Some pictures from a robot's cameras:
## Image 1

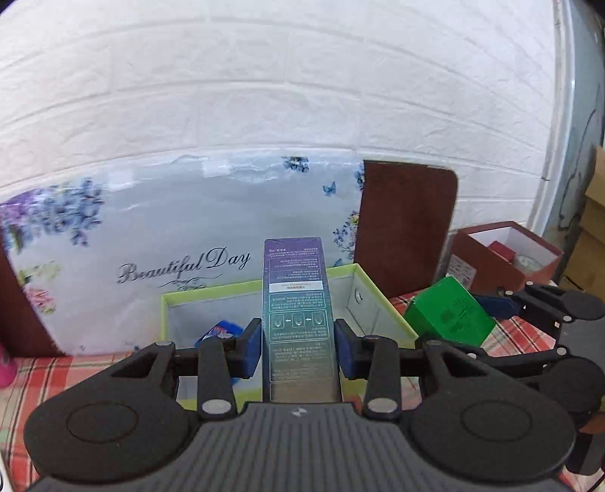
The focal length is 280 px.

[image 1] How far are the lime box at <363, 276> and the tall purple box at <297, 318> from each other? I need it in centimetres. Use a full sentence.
Going straight from the lime box at <363, 276> to the tall purple box at <297, 318> covers 27.5 centimeters.
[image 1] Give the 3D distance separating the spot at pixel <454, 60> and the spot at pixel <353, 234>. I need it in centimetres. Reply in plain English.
Straight-line distance, the spot at pixel <454, 60> to the spot at pixel <353, 234>: 35.1 centimeters.
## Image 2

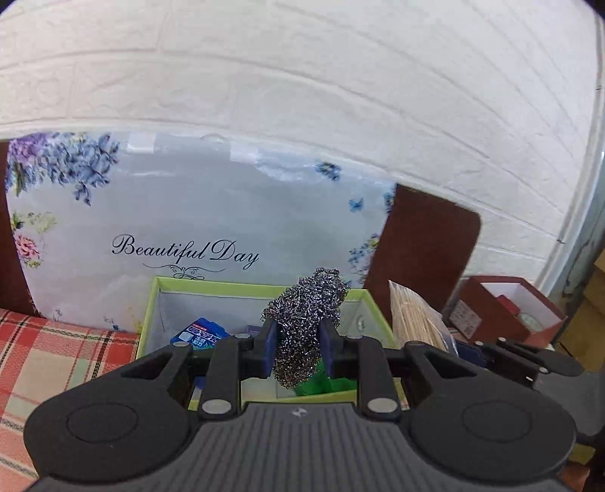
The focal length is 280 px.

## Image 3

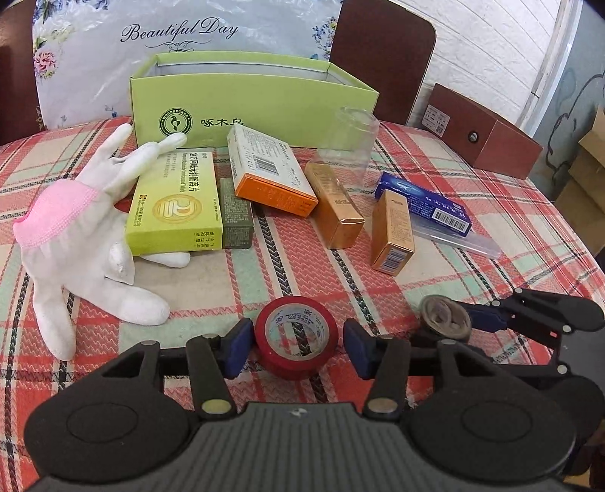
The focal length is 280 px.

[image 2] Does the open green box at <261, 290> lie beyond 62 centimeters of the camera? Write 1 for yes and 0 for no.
0
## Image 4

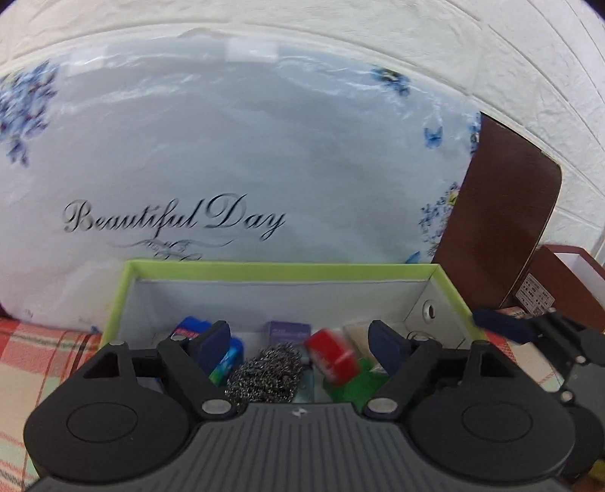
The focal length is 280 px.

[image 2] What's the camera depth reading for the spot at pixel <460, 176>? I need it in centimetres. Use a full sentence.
The spot at pixel <460, 176> has a depth from the camera of 37.5 centimeters.
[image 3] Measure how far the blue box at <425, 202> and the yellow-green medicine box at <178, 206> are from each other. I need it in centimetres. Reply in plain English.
Straight-line distance, the blue box at <425, 202> to the yellow-green medicine box at <178, 206>: 23.0 centimeters.
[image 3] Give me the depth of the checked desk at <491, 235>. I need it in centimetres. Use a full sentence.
Measured from the camera, the checked desk at <491, 235> is 32.0 centimeters away.
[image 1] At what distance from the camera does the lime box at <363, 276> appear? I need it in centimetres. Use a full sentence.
The lime box at <363, 276> sits 39.7 centimeters from the camera.
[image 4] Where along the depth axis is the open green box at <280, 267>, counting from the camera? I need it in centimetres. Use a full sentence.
The open green box at <280, 267> lies at roughly 22.1 centimeters from the camera.
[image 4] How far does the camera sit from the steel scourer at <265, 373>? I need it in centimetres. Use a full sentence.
The photo places the steel scourer at <265, 373> at a depth of 17.9 centimeters.
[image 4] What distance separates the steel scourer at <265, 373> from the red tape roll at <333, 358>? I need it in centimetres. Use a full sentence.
The steel scourer at <265, 373> and the red tape roll at <333, 358> sit about 6.4 centimeters from each other.
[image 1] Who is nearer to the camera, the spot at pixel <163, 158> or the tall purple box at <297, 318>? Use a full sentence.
The spot at pixel <163, 158> and the tall purple box at <297, 318> differ in depth, and the closer of them is the tall purple box at <297, 318>.
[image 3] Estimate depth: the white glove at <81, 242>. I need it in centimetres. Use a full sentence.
The white glove at <81, 242> has a depth from the camera of 15.7 centimeters.
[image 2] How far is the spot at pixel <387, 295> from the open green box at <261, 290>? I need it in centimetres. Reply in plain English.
Straight-line distance, the spot at pixel <387, 295> to the open green box at <261, 290>: 20.0 centimeters.
